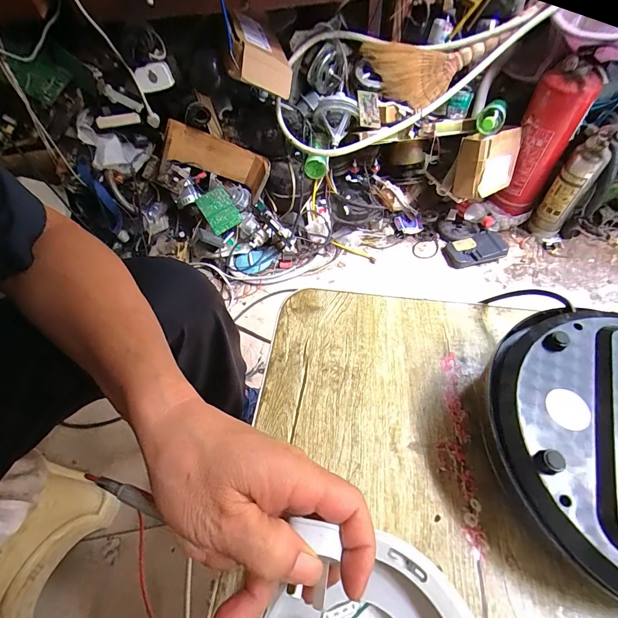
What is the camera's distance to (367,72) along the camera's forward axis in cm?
96.5

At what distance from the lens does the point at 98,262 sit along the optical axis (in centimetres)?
29.5

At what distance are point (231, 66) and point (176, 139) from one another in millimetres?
258

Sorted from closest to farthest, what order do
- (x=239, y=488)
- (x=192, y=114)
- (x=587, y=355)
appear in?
(x=239, y=488), (x=587, y=355), (x=192, y=114)

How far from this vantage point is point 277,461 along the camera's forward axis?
0.189 meters

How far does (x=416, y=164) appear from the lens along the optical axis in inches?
42.03

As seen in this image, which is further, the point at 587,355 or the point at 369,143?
the point at 369,143

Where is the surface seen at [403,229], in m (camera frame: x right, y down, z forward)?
(0.317, -0.269, 1.138)

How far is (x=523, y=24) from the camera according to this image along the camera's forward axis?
0.895m

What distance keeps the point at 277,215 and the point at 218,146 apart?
264 mm

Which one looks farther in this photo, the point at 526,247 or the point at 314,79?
the point at 526,247

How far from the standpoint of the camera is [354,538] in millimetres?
189

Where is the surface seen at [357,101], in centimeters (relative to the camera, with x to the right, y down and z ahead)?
(13.6, -58.6, 94.5)

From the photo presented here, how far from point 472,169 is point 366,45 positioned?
0.465 m

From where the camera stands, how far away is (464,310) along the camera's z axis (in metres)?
0.398

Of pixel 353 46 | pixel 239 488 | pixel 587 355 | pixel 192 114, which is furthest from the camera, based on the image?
pixel 353 46

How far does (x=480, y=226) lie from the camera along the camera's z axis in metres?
1.109

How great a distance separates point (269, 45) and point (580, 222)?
1.099 m

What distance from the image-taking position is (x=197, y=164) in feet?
3.332

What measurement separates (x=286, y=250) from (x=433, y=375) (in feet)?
2.632

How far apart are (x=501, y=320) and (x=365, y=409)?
0.645ft

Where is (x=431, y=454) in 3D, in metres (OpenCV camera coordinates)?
(0.108, 0.127, 0.302)
